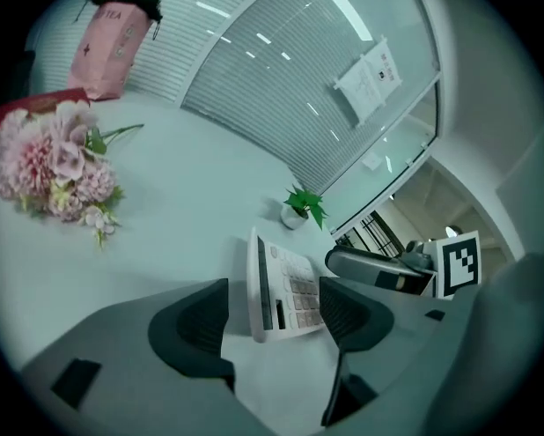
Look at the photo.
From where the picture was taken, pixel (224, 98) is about 0.442m away.
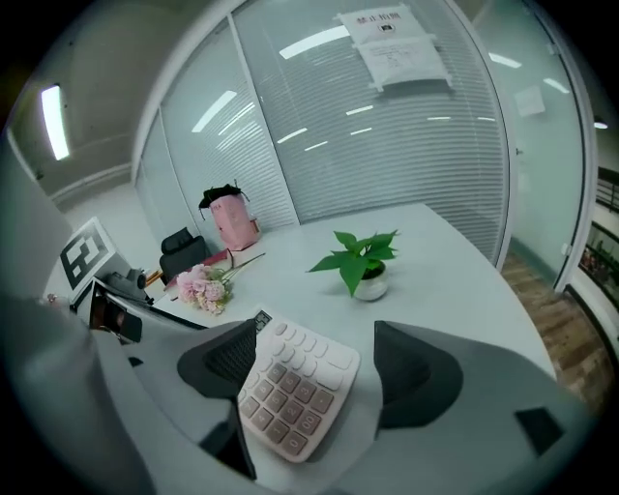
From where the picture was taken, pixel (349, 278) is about 0.147m away.
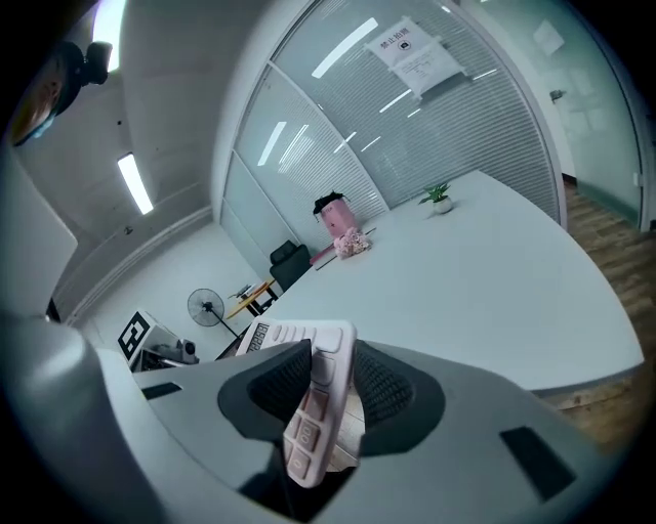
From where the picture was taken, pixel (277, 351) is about 0.086m away.
